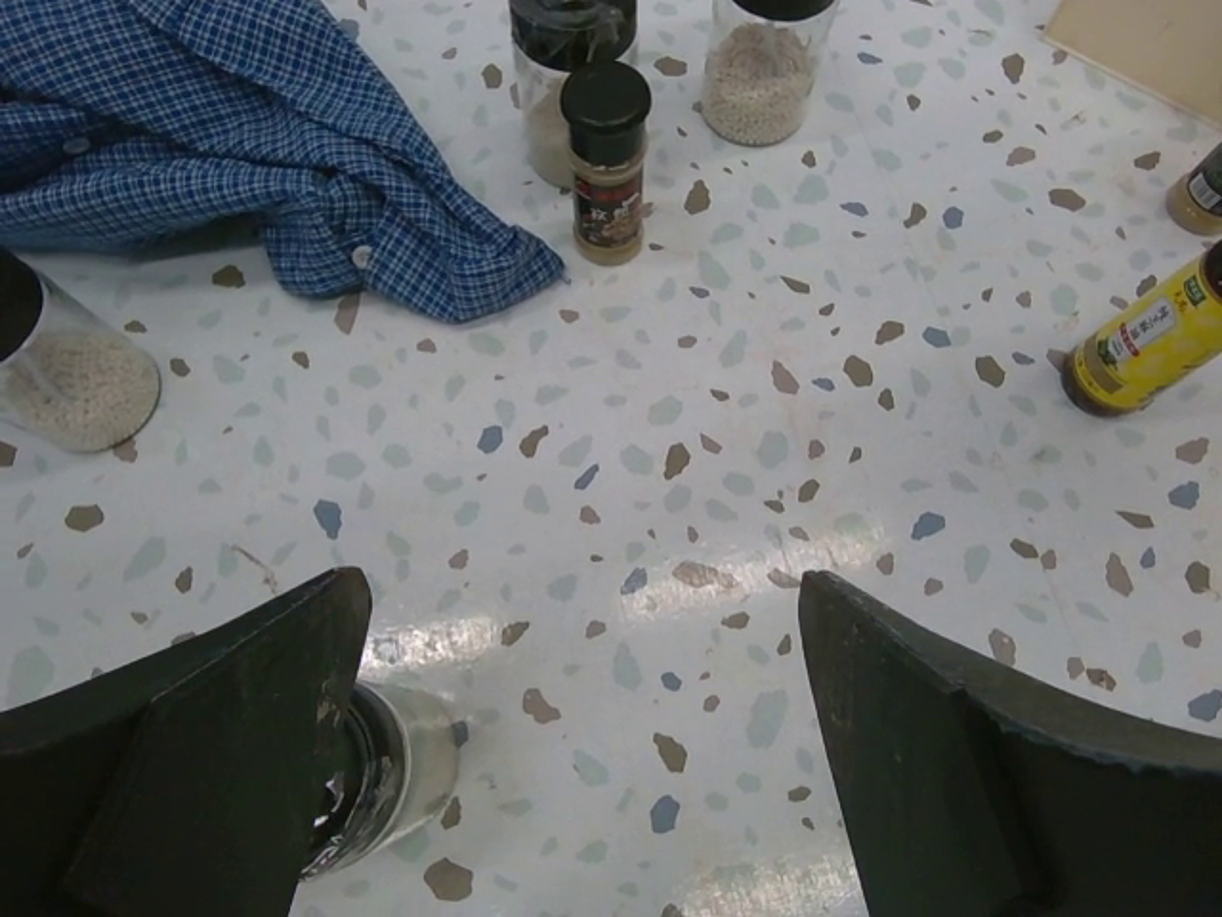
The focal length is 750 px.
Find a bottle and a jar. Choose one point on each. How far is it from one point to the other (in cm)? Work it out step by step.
Bottle: pixel (1169, 333), depth ~ 32.2 cm
Jar: pixel (766, 48), depth ~ 38.3 cm
Gap across the image ~ 22.8 cm
Depth gap = 38.3 - 32.2 = 6.1 cm
Straight-line distance = sqrt(gap across the image**2 + depth gap**2) = sqrt(22.8**2 + 6.1**2) = 23.6 cm
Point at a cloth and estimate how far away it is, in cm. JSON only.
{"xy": [159, 119], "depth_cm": 38.0}
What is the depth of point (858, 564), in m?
0.362
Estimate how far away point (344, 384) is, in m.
0.394
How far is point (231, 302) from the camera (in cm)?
41.0
